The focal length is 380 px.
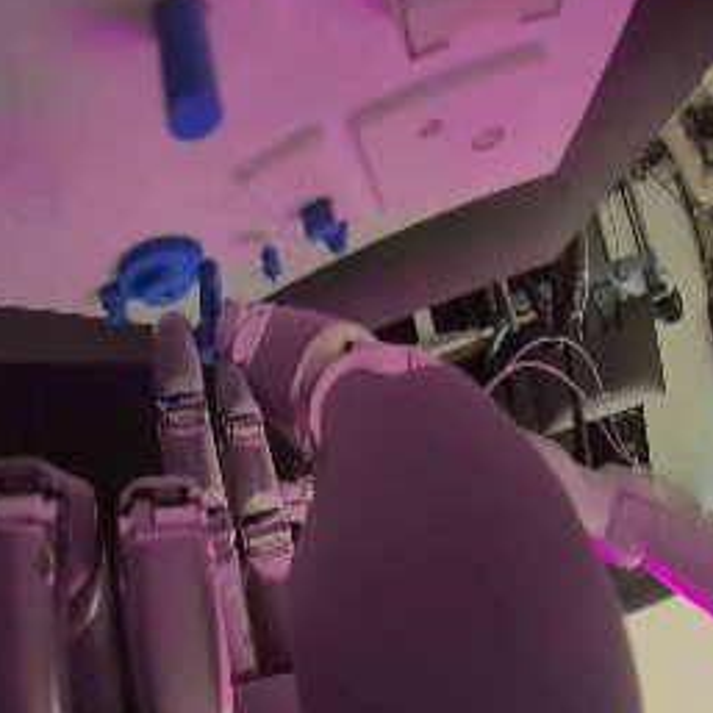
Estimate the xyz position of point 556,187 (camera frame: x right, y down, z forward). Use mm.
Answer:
(208, -149, 355)

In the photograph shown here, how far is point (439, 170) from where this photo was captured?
26.0 cm

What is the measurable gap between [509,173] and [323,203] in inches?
6.54

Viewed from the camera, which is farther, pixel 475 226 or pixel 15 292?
pixel 475 226

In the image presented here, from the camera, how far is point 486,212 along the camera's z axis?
0.369 m

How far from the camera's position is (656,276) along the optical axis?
1.272 metres

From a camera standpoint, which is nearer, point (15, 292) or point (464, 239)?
point (15, 292)

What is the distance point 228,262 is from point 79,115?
0.167 metres

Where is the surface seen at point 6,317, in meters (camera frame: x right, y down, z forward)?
(-0.240, -0.035, 0.191)

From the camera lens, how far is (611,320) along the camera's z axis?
136.9 cm

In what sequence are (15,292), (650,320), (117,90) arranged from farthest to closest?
(650,320)
(15,292)
(117,90)

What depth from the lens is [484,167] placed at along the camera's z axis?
10.81 inches

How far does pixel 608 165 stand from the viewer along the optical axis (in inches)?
13.00

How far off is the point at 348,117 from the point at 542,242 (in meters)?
0.460

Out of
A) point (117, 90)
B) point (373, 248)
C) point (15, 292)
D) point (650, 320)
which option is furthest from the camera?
point (650, 320)

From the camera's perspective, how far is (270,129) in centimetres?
17.5

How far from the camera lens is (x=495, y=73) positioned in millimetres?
176

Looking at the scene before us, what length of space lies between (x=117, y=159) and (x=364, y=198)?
0.169 meters

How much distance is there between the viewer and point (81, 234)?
17.1cm

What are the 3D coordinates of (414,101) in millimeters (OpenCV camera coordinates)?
(32, -110, 186)

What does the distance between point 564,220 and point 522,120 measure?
29.1 centimetres

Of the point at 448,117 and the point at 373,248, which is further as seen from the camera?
the point at 373,248

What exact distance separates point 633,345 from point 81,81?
5.692 feet
